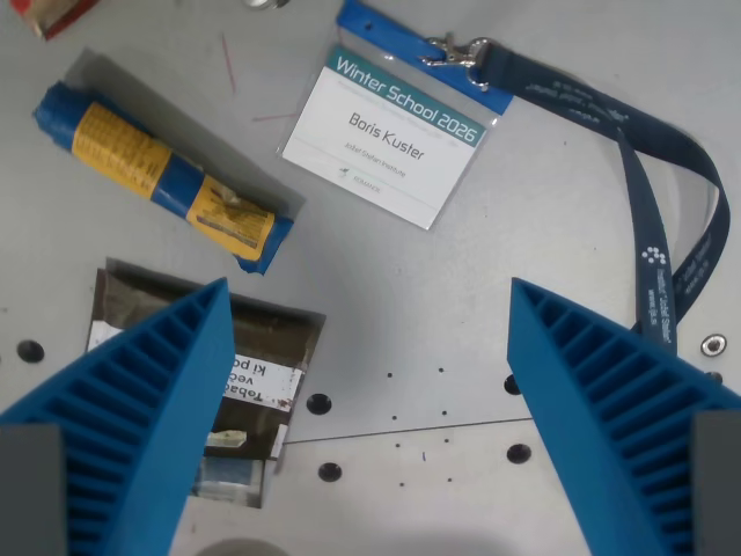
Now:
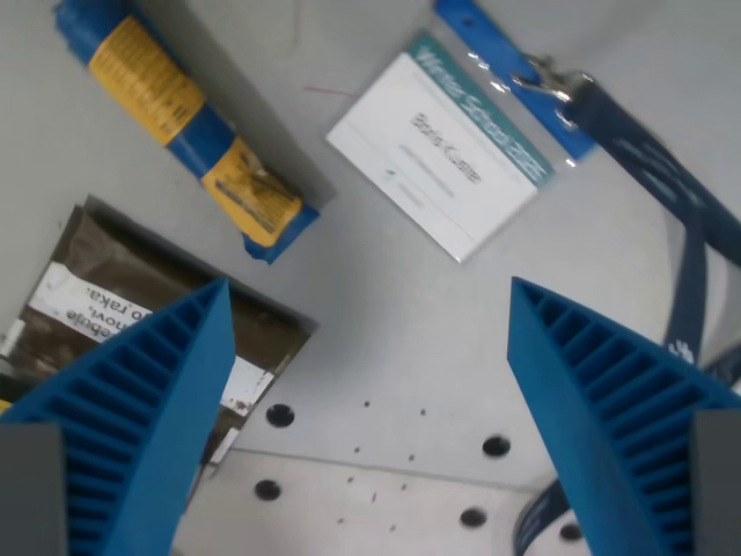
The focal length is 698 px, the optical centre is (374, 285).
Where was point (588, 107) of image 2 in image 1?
[493, 65]
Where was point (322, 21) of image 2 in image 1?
[248, 61]
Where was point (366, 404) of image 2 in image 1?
[389, 376]
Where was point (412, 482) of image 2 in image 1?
[453, 434]
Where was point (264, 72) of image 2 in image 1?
[215, 117]
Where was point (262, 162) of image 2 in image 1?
[234, 191]
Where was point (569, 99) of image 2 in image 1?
[473, 64]
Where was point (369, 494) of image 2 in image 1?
[419, 454]
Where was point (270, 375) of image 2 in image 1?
[299, 371]
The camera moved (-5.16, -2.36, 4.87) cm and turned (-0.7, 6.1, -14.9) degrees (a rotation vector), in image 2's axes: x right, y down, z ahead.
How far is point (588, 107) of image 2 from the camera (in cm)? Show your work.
Match in image 1: (493, 65)
Lens distortion: small
Corrected for the turn = (493, 65) rotated by (0.7, -6.1, 14.9) degrees = (471, 87)
Disparity in x = 471 - 588 = -117 px
Pixels from centre = 471 - 374 = 97 px
Depth = (focal length × move right - pixels from centre × move ahead) / disparity = (698 × (-5.16) - 97 × 4.87) / (-117) = (-3601.68 - 472.39) / (-117) = -4074.07 / (-117) = 34.8 cm
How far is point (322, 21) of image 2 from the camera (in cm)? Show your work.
Match in image 1: (248, 61)
Lens distortion: small
Corrected for the turn = (248, 61) rotated by (0.7, -6.1, 14.9) degrees = (235, 12)
Disparity in x = 235 - 322 = -87 px
Pixels from centre = 235 - 374 = -139 px
Depth = (focal length × move right - pixels from centre × move ahead) / disparity = (698 × (-5.16) - (-139) × 4.87) / (-87) = (-3601.68 - (-676.93)) / (-87) = -2924.75 / (-87) = 33.6 cm
